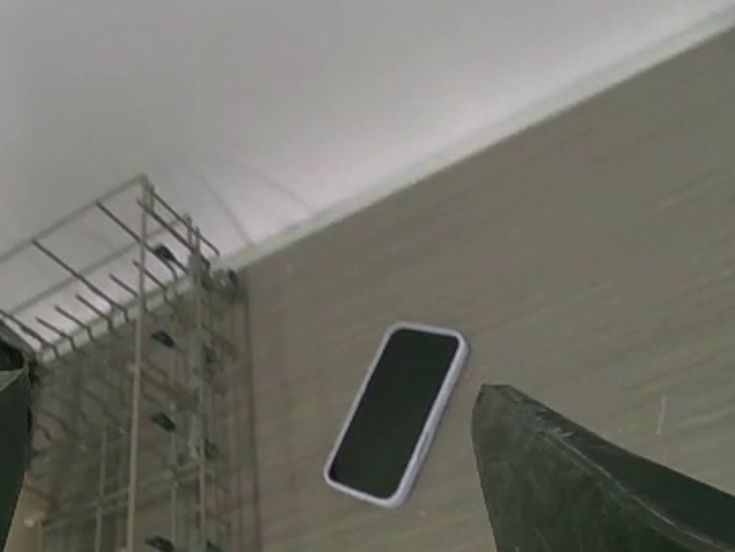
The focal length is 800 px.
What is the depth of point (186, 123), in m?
0.748
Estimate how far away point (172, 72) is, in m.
0.704
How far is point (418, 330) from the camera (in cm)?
67.2
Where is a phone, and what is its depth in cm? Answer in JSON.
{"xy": [398, 406], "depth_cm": 64.4}
